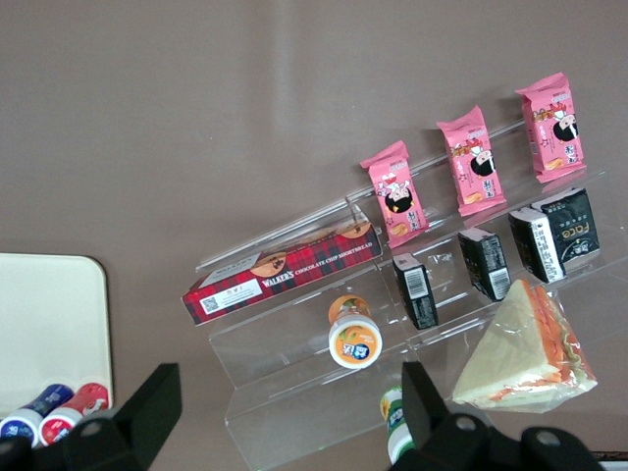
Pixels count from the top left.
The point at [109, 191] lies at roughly fifty-four centimetres from the camera.
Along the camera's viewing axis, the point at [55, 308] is fifty-six centimetres out.
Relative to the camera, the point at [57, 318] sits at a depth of fifty-seven centimetres.
